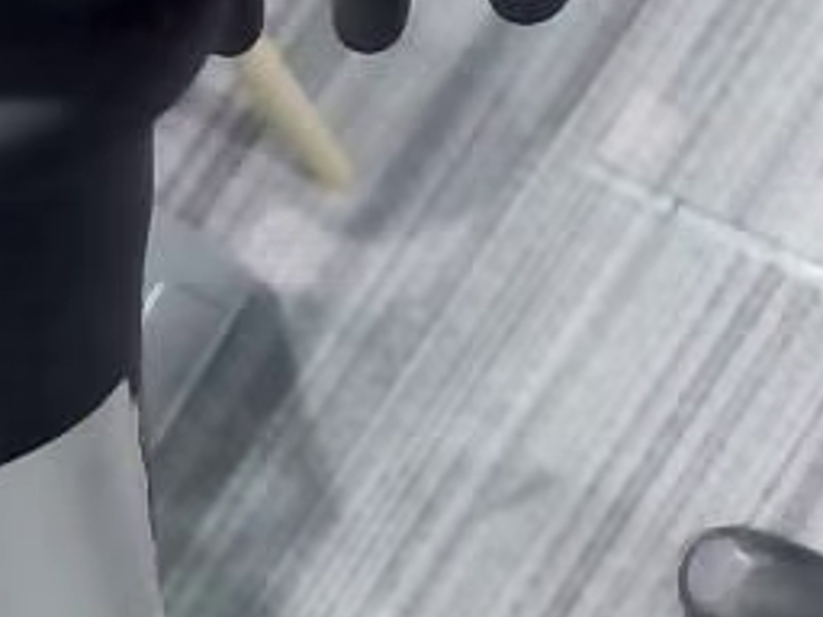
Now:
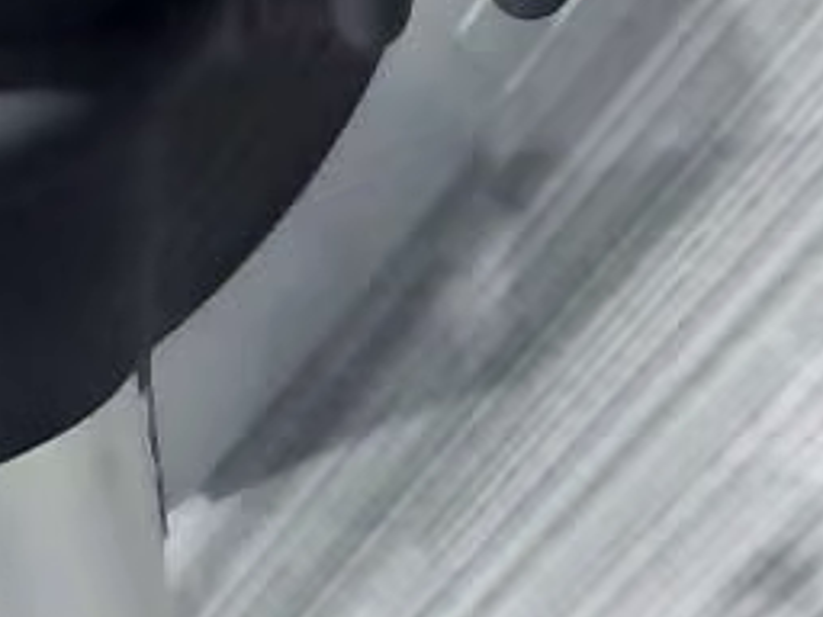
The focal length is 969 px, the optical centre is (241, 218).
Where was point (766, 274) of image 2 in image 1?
out of view
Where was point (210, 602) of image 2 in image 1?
out of view
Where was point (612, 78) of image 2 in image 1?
[210, 483]
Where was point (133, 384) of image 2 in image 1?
on the gripper
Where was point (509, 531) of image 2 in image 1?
out of view
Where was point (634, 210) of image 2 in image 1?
out of view
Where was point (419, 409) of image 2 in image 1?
out of view
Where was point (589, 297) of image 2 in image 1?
out of view
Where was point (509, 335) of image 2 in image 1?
out of view
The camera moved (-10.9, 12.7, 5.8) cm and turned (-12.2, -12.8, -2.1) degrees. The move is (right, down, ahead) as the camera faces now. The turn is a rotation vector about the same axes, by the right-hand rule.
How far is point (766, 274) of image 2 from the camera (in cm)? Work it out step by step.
Match in image 1: out of view, so can't triangulate
Depth by eye ~ 54.7 cm
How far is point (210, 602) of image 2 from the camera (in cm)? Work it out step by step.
Match in image 1: out of view, so can't triangulate
Depth by eye ~ 71.9 cm
